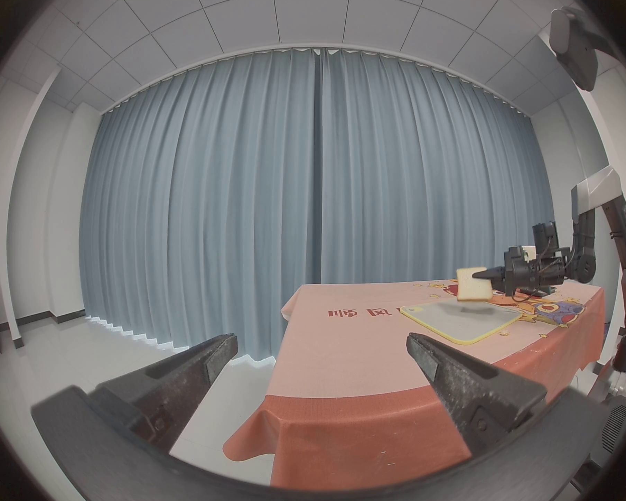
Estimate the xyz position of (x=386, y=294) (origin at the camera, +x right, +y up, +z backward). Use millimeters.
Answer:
(231, -139, -540)

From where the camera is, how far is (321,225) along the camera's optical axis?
3.869 feet

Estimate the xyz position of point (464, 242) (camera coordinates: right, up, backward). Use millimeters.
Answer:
(1240, 66, -1215)

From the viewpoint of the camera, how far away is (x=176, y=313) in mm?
1229

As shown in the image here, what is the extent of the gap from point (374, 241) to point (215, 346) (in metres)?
1.249

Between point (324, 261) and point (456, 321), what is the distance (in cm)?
90.4

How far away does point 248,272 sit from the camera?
121.5 centimetres

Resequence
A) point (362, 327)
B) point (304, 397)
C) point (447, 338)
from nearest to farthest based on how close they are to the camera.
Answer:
1. point (304, 397)
2. point (447, 338)
3. point (362, 327)

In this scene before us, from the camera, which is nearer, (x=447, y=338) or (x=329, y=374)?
(x=329, y=374)

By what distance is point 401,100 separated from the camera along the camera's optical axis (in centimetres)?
119.9

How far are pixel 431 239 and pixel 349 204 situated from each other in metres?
0.664

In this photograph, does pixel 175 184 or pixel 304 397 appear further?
pixel 175 184

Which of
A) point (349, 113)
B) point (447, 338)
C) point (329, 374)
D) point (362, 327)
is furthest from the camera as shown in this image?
point (349, 113)

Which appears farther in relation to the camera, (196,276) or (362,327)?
(196,276)

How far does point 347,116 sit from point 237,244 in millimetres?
1261

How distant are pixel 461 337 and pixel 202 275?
1443mm

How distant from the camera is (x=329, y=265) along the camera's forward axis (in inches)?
46.62

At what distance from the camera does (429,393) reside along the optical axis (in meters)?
0.135

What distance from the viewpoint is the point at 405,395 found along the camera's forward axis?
5.53 inches

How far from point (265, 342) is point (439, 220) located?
162.5cm

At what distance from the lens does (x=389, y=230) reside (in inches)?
47.46

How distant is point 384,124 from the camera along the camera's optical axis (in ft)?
3.895

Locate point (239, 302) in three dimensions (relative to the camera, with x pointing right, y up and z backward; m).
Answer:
(-0.538, -0.381, -1.240)
